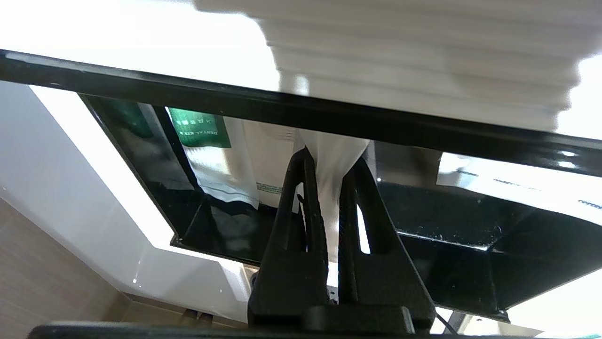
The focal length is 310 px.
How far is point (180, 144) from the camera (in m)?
0.173
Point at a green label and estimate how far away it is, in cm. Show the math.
Position in the image: (199, 126)
Endpoints: (174, 126), (227, 134)
Size in pixels = √((227 - 174)² + (134 - 126)²) = 54 px
Actual size ≈ 2.5 cm
Depth = focal length · actual size / size in pixels = 310 · 2.5 / 54 = 14.4 cm
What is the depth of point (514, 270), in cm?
17.4
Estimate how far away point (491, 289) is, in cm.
18.5
